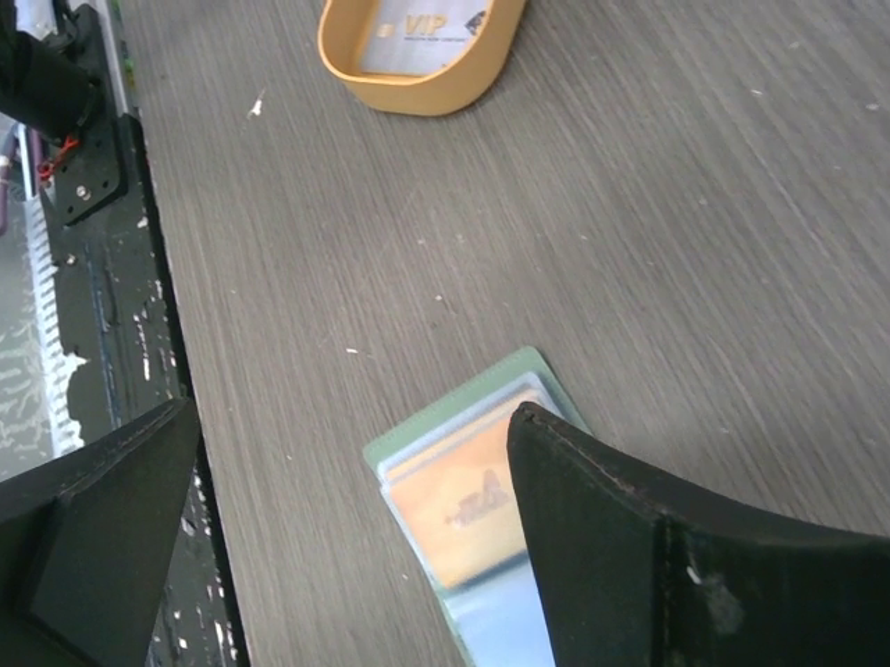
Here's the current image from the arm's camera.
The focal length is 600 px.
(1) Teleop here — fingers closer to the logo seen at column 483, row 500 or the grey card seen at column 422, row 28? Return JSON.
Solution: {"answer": "logo"}
